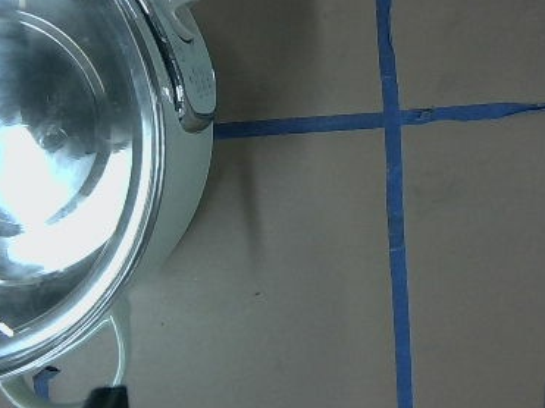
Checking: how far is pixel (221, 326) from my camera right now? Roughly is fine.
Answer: approximately 0.46 m
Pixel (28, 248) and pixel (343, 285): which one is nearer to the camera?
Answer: pixel (28, 248)
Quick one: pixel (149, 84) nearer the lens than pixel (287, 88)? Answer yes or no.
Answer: yes
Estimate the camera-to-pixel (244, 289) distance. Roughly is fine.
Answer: approximately 0.45 m
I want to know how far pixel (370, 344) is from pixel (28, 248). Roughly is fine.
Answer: approximately 0.22 m
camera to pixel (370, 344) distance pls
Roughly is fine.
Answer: approximately 0.46 m
